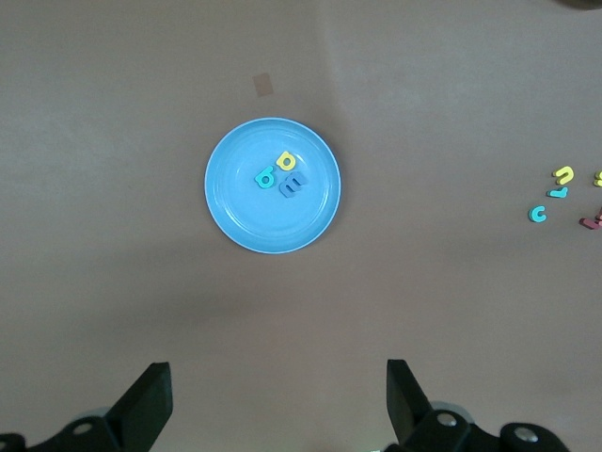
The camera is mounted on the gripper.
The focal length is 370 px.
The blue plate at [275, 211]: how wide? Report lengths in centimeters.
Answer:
19.6
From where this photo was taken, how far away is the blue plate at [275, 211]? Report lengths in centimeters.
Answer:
55.8
